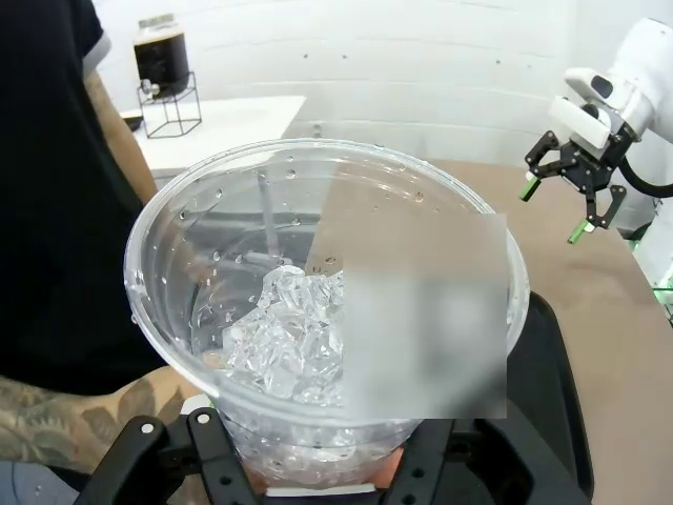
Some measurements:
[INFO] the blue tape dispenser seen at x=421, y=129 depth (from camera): not in frame
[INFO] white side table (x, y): x=226, y=121
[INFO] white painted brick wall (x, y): x=420, y=63
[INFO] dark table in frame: no
